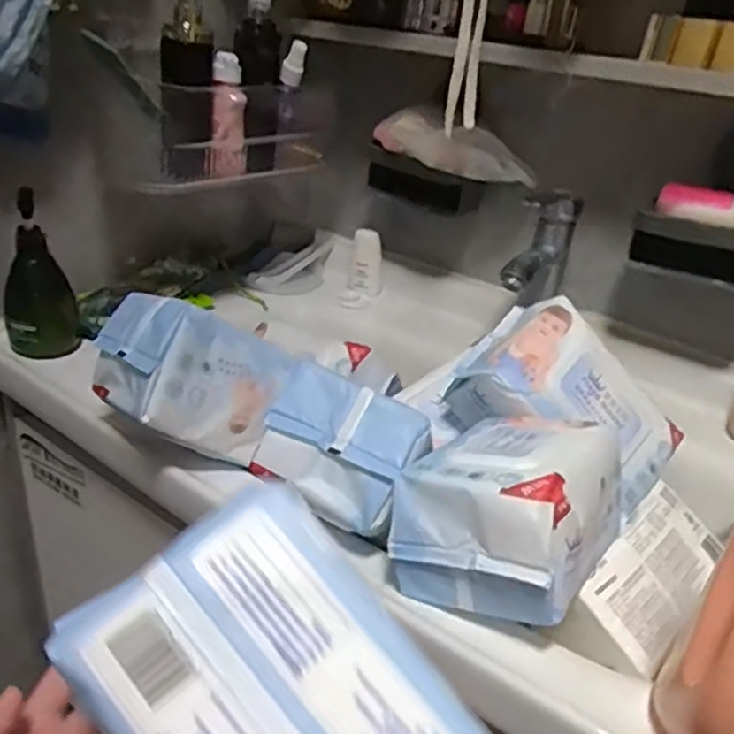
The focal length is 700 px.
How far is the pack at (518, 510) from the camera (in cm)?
47.2
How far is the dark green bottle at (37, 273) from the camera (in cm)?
66.9
